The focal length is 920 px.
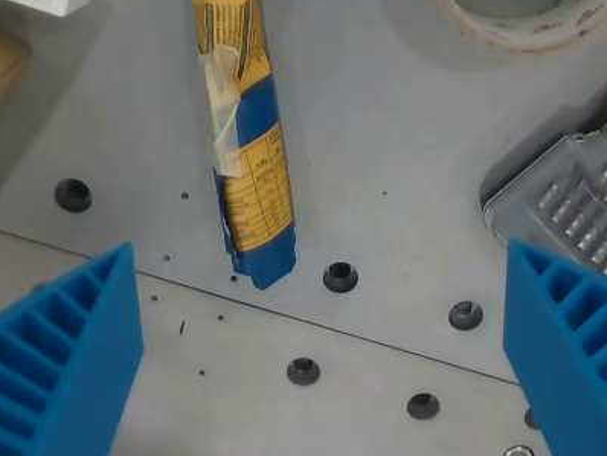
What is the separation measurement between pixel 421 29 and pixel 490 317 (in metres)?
0.157

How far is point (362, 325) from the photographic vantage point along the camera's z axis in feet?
1.597

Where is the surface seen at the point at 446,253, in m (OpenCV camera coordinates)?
(0.073, 0.013, 0.469)

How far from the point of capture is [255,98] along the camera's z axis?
0.416 metres

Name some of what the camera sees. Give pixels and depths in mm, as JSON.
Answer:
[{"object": "table", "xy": [362, 145], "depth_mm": 447}, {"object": "blue bag", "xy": [240, 116], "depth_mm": 409}]

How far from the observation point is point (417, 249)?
18.46 inches

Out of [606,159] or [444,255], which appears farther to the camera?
[444,255]

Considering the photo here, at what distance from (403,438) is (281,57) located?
22.5cm

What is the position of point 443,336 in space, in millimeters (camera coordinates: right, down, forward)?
(75, 58, 489)

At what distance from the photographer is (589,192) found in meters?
0.436

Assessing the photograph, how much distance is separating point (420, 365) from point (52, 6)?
26.0 centimetres

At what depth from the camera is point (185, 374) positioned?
1.641ft

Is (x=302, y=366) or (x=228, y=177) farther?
(x=302, y=366)

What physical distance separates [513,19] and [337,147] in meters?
0.099

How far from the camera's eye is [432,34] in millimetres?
426

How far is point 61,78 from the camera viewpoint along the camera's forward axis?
43.6 centimetres

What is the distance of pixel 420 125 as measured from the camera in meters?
0.443

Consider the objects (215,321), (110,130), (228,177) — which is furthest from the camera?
(215,321)
